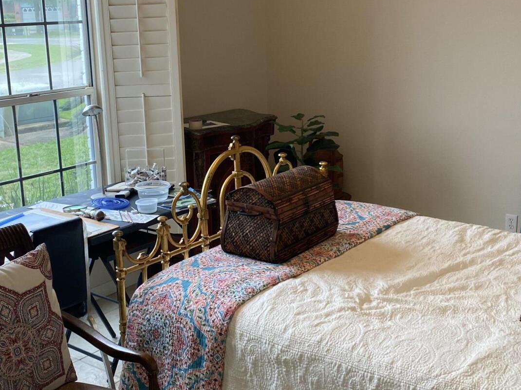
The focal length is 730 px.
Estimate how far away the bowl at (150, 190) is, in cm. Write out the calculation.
Edge pixels: (134, 187), (170, 187)
Real size: about 16.2 cm
Apparent size = 170 - 134 = 36 px
Distance from the camera = focal length * real size / apparent size = 730 * 16.2 / 36 = 328.5 cm
